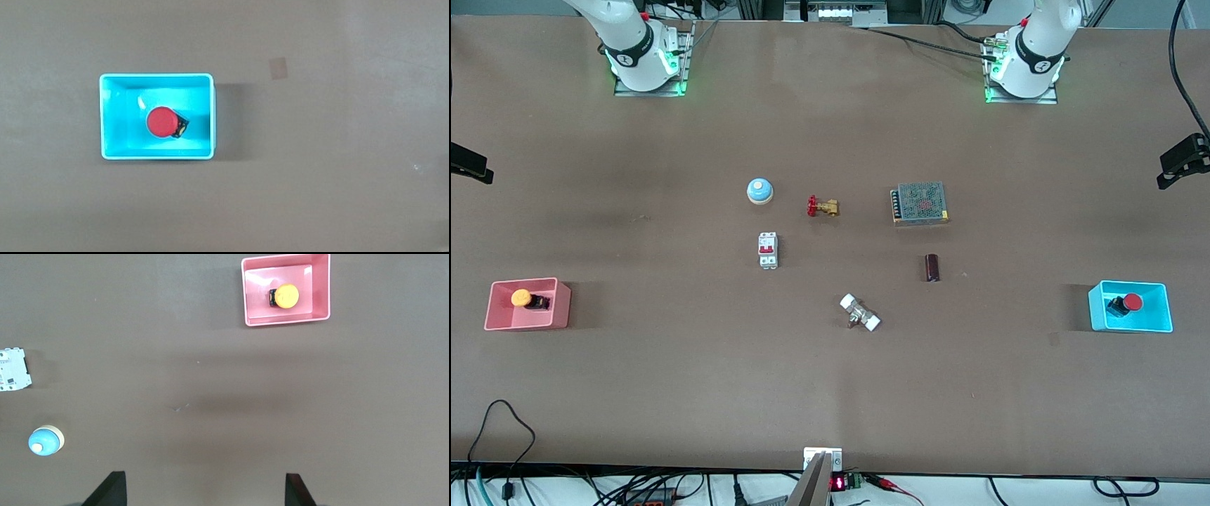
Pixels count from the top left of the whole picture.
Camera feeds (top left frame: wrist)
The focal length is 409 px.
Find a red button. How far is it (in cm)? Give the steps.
Location: (162, 122)
Opposite edges: (157, 136), (173, 112)
Apparent span = √((173 − 157)² + (136 − 112)²) = 29 px
True span ≈ 3.7 cm
Depth = focal length × true span ÷ apparent span = 409 × 3.7 ÷ 29 = 52.2 cm
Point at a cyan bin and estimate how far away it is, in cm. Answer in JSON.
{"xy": [195, 104], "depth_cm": 58.5}
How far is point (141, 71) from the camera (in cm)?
58.1
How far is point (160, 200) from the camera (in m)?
0.595
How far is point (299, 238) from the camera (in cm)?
59.8
